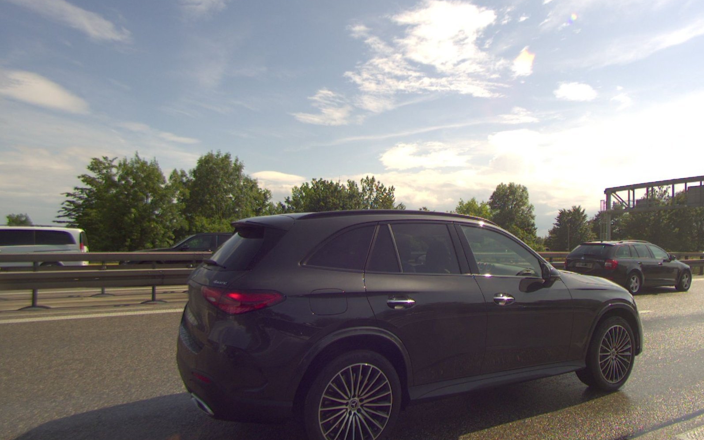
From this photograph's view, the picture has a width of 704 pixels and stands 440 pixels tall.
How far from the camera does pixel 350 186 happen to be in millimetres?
41465

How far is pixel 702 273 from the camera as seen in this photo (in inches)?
682

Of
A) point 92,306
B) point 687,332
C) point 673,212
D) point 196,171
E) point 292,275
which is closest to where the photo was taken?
point 292,275

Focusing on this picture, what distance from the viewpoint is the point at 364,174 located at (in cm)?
4214

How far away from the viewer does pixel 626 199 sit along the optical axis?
47.7 meters

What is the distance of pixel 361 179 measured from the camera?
141 ft

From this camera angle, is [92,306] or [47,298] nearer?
[92,306]

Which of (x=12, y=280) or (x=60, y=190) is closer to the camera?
(x=12, y=280)

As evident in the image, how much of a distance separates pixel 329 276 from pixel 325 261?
0.64 meters

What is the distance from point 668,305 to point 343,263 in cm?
925

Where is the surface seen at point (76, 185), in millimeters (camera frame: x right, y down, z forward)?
(-24075, -2874, 39726)

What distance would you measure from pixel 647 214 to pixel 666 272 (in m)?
57.8

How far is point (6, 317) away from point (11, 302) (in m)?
2.14

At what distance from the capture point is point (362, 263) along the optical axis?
13.6 feet

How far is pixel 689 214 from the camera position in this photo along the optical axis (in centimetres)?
6367

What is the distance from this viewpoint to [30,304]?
8418 millimetres

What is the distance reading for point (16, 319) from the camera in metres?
7.20

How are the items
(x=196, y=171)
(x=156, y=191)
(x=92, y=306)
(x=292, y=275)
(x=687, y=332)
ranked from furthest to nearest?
(x=196, y=171)
(x=156, y=191)
(x=92, y=306)
(x=687, y=332)
(x=292, y=275)

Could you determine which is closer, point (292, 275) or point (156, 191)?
point (292, 275)

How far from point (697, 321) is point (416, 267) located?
740 centimetres

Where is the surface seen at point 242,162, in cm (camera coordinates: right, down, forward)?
(-982, -494, 3986)

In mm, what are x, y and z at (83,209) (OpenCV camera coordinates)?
(-23469, -868, 39620)

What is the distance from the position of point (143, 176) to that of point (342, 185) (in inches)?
688
